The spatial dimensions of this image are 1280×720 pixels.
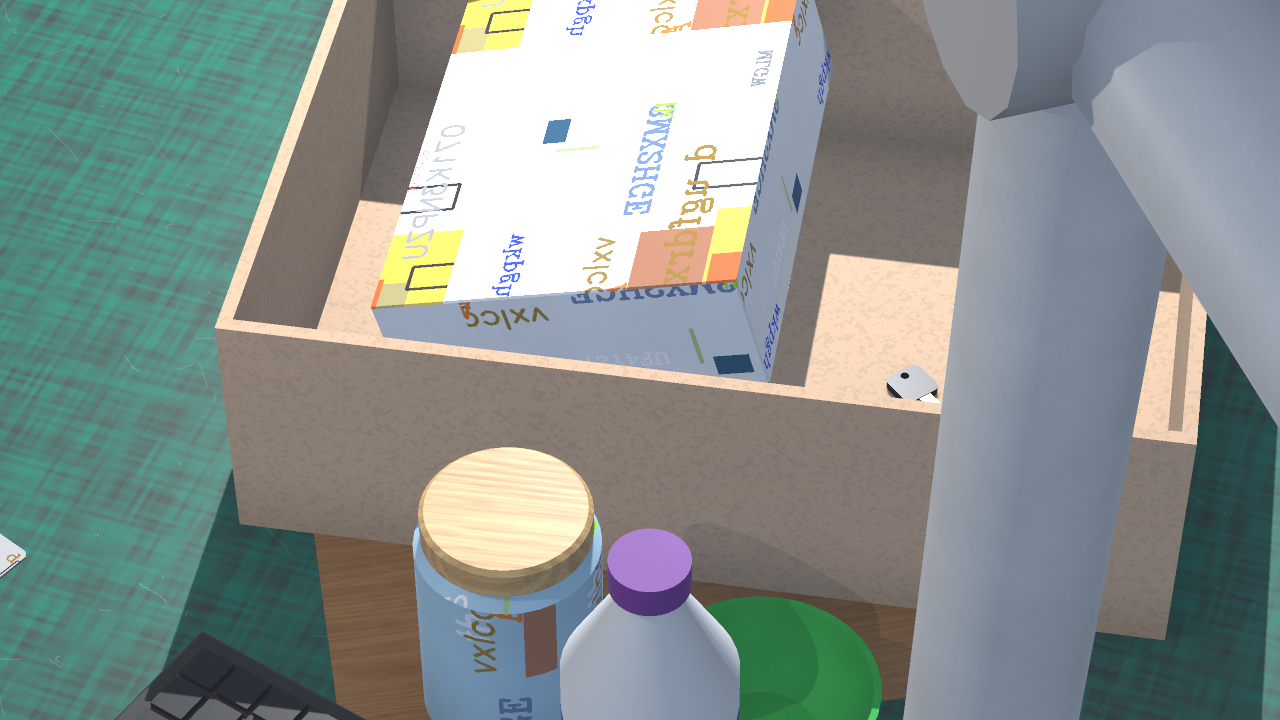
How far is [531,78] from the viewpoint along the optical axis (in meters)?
1.560

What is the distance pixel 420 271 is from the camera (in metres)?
1.481

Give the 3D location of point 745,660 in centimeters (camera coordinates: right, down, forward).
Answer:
(4.4, 12.4, 142.2)

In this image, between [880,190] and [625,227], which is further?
[880,190]

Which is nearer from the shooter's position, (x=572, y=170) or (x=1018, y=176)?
(x=1018, y=176)

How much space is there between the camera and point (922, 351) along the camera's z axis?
1.564m

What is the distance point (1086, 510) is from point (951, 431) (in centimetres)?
4.1

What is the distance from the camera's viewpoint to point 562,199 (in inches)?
58.72

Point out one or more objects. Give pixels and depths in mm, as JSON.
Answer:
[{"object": "jar", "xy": [502, 582], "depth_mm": 1323}]

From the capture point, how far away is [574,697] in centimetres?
124.9

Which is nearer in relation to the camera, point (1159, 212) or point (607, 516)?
point (1159, 212)

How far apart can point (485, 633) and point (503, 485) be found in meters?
0.059

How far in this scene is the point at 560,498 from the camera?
1347 millimetres

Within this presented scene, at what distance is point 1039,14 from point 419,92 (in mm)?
980

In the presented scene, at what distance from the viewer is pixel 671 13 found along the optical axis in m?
1.568

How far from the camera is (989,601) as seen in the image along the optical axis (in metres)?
0.909

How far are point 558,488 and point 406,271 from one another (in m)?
0.174

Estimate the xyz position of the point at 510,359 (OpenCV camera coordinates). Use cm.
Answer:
(-5.3, 0.0, 139.6)
